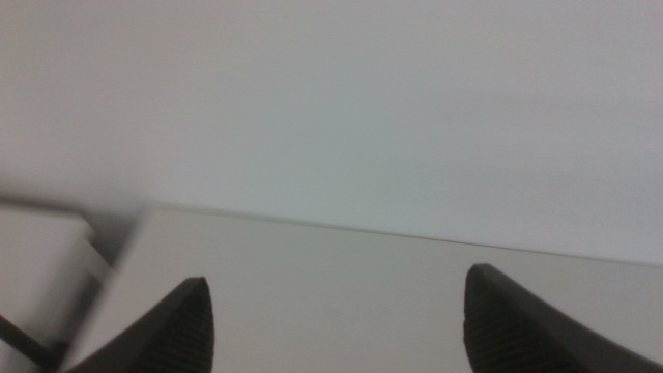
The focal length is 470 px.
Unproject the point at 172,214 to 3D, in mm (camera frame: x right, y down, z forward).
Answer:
(-230, 37, 660)

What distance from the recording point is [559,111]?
0.406 metres

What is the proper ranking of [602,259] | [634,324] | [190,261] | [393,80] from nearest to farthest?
[393,80], [634,324], [602,259], [190,261]

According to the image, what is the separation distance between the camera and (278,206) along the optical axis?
604mm

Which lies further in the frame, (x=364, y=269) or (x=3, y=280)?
(x=3, y=280)

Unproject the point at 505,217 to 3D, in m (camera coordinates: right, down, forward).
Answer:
(0.192, 0.032, 0.535)

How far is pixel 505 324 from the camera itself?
9.9cm

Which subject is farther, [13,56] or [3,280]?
[3,280]

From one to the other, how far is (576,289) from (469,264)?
11.3 centimetres

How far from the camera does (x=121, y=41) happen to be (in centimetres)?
45.4

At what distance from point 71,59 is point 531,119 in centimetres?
46.0

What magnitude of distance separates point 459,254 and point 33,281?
544 mm

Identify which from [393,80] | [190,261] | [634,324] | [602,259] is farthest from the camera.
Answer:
[190,261]

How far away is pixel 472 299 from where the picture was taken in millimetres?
117

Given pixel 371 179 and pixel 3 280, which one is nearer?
pixel 371 179

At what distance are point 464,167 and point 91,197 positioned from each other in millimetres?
537

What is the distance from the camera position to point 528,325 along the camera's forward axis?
8.9 centimetres

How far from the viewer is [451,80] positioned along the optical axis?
405mm

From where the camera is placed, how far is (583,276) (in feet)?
1.708

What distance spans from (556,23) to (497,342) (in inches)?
12.33

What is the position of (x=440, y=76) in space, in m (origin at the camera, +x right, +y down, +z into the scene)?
(0.089, -0.097, 0.403)

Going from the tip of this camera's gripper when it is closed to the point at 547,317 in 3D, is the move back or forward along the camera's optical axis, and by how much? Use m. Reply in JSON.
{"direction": "back", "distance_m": 0.029}

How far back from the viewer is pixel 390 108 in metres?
0.444

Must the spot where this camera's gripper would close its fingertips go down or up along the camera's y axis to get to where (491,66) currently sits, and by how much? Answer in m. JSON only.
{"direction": "up", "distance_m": 0.129}

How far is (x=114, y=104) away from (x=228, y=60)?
171 mm

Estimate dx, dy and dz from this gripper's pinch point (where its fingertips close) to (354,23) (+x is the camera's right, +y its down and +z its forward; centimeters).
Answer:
(1.1, -16.3, 26.2)

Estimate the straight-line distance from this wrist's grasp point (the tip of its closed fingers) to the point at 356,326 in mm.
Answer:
412
